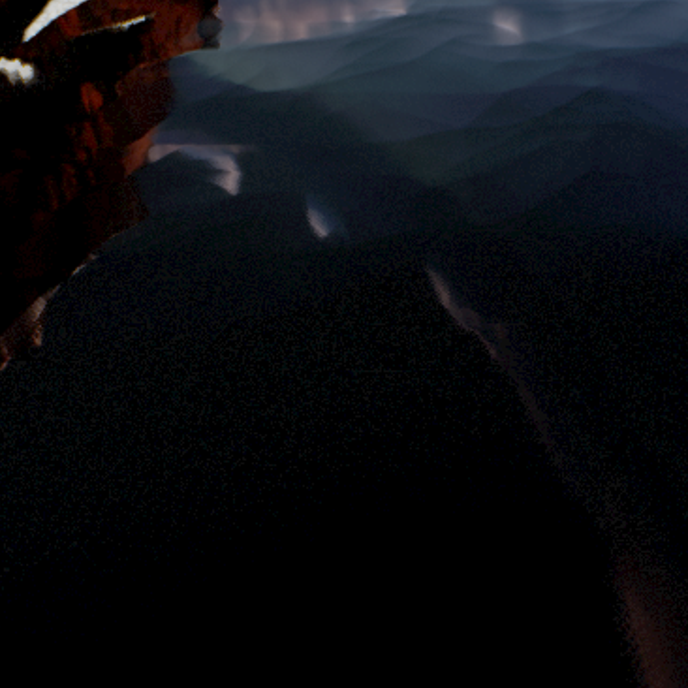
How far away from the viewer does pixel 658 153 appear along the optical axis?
513 inches

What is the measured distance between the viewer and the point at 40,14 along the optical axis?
2207 centimetres

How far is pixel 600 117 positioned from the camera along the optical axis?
1426 centimetres

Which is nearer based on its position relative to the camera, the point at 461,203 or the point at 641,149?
the point at 461,203

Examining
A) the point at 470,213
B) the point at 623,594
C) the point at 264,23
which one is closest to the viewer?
the point at 623,594

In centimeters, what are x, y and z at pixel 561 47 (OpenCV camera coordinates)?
(666, -913, 1720)

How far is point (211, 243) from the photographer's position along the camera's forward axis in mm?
11997

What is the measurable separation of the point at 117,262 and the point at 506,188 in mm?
8126

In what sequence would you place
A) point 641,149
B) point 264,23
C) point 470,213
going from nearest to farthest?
point 470,213 < point 641,149 < point 264,23

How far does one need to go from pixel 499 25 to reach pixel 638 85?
5.83 meters

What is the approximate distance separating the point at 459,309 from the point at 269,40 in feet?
45.5

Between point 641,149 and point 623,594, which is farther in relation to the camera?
point 641,149

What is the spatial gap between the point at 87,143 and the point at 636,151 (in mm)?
13396

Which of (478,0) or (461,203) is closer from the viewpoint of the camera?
(461,203)

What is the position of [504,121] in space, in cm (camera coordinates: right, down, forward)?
(408, -570, 1449)

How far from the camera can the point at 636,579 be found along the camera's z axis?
7181 millimetres

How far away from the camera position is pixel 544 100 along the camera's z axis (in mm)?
15043

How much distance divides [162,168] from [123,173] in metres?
0.90

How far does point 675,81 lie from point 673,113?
1.96 meters

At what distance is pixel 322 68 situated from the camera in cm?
1739

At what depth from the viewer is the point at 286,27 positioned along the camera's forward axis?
19.9 m

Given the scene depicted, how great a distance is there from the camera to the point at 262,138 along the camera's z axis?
14718 millimetres

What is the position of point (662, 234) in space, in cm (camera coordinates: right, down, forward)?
(613, -216, 1112)
